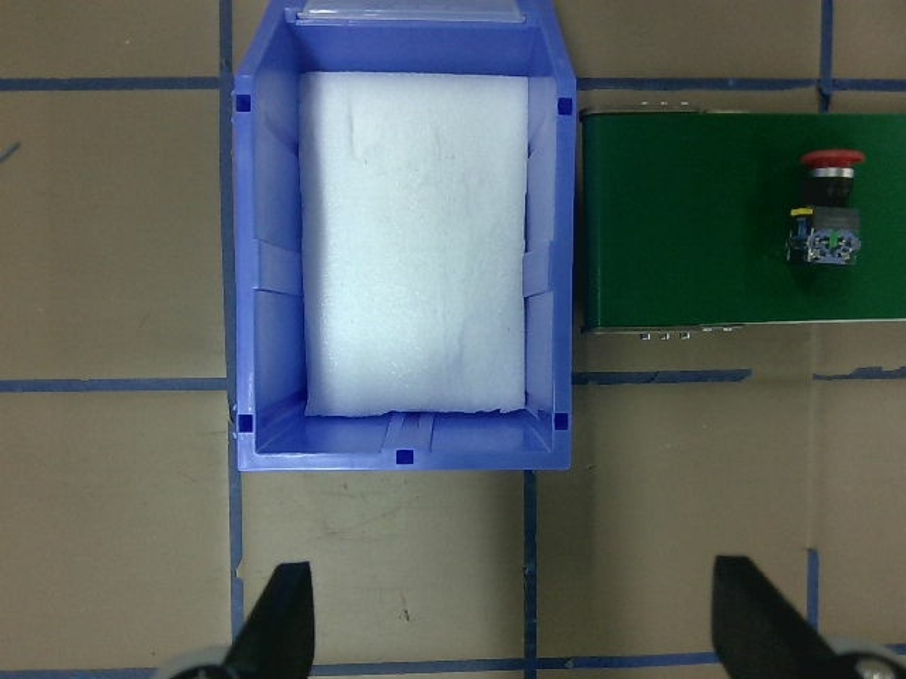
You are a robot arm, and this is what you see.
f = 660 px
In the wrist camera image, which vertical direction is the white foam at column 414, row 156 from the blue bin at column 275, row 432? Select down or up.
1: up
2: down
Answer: 1
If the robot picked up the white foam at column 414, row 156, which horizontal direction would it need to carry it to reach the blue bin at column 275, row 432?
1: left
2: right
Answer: 1
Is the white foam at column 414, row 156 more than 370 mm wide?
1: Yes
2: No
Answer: 2
